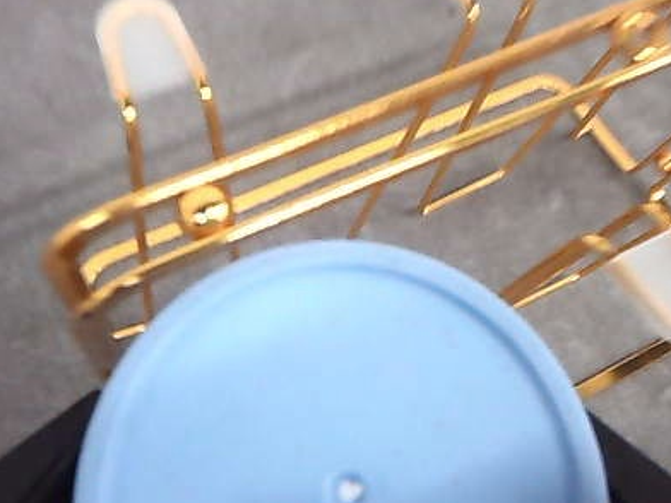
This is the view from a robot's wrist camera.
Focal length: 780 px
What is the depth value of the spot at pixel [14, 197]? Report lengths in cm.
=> around 30.2cm
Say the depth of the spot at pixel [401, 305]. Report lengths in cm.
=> around 9.4cm
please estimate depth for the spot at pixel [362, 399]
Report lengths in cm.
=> around 9.0cm
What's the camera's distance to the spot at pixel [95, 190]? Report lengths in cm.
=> around 30.8cm
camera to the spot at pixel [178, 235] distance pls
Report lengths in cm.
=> around 30.1cm
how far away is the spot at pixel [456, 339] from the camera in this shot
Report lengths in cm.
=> around 9.4cm
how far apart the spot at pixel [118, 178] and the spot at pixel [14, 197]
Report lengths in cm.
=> around 4.0cm
